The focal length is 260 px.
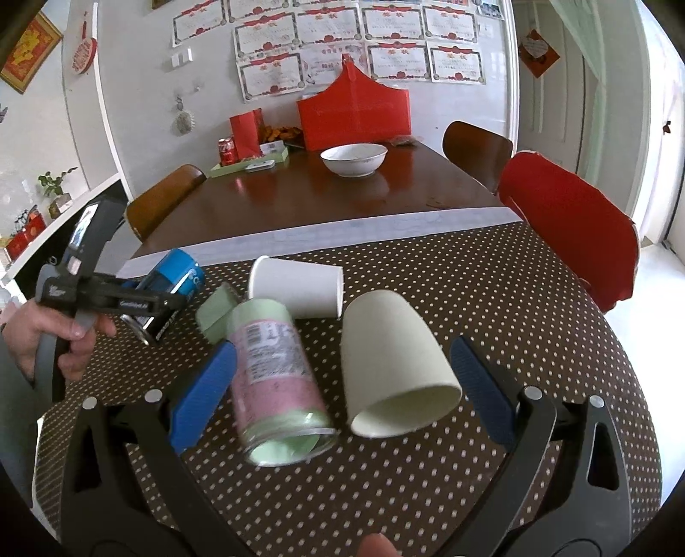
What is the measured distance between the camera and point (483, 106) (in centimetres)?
99.0

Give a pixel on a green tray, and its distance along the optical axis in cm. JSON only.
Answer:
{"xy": [227, 170], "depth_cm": 86.4}

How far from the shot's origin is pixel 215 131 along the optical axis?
101.2 centimetres

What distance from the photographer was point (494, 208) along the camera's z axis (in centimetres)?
43.2

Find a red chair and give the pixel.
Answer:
(570, 223)

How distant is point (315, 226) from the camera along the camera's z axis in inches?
17.58

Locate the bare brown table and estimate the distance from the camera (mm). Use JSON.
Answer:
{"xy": [300, 197], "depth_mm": 568}

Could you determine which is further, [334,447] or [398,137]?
[398,137]

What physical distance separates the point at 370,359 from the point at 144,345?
0.312 m

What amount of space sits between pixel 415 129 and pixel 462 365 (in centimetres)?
121.7

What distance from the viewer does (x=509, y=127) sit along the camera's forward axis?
1.044 m

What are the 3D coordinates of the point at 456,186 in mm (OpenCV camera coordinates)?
(249, -176, 531)

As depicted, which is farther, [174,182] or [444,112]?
[444,112]

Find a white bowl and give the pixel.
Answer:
(353, 160)

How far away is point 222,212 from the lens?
571 millimetres

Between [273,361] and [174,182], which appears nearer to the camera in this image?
[273,361]

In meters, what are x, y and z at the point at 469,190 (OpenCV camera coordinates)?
(0.270, -0.162, 0.509)

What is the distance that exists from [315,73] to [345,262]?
3.214 feet

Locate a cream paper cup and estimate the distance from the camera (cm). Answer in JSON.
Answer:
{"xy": [394, 364], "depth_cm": 15.3}

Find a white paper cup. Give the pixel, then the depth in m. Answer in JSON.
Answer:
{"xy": [300, 287], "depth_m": 0.251}

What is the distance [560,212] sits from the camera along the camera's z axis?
401 millimetres

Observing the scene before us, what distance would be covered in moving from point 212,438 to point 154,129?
1.409 metres

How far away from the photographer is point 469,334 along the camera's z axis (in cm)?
24.1
